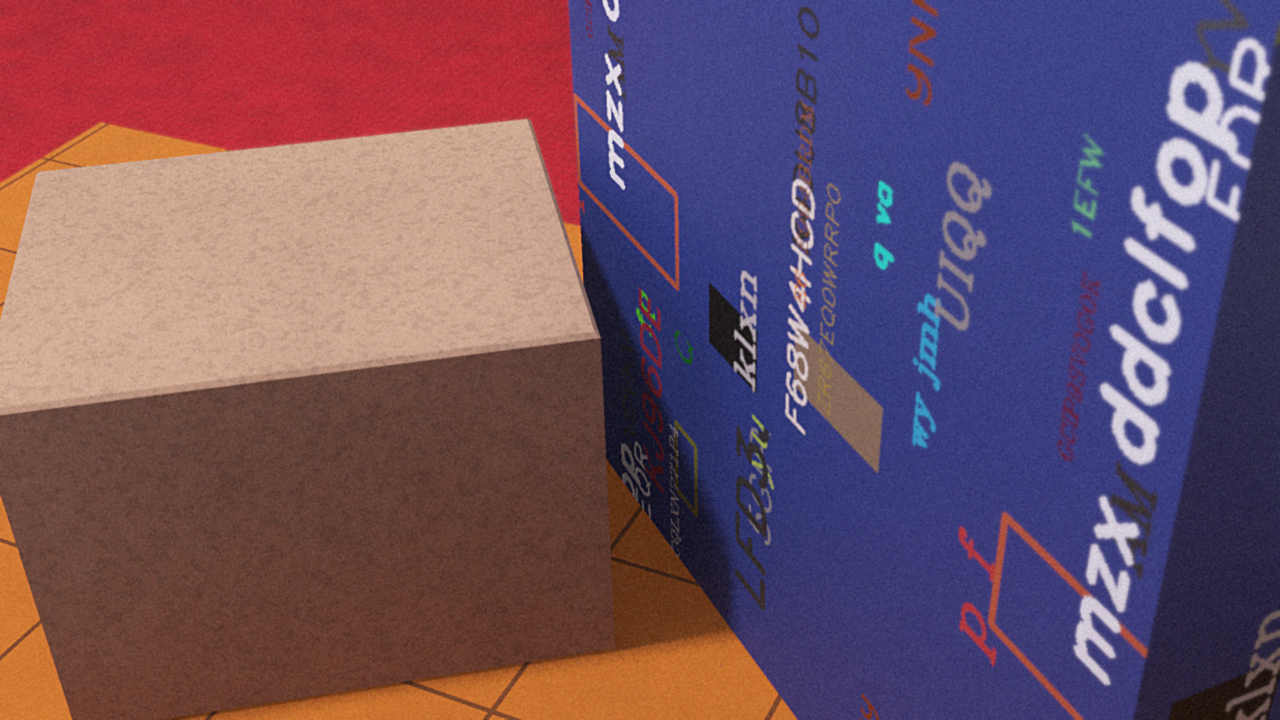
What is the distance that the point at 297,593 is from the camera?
0.266 meters

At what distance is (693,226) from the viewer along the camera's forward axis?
0.258 meters

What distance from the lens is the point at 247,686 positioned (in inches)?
10.83

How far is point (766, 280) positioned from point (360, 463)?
0.232 ft

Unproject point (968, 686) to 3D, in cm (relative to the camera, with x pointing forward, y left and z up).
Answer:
(21.3, -4.3, -4.3)

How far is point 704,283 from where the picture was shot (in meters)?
0.260

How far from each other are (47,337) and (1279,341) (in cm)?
18.2

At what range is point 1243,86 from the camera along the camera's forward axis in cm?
13.8

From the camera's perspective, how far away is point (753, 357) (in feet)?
0.819

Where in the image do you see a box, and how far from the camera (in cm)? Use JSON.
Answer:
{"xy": [303, 421], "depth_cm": 24.7}

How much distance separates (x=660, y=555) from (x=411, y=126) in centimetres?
197.6

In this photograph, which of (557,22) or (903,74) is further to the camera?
(557,22)

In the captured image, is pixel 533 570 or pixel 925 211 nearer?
pixel 925 211

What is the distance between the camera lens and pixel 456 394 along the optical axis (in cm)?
25.0

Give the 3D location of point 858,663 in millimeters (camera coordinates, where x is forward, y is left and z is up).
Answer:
(243, -33, -46)

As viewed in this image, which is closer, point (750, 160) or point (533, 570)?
point (750, 160)

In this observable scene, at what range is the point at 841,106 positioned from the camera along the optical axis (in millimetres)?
204

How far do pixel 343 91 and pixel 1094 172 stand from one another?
7.373 ft
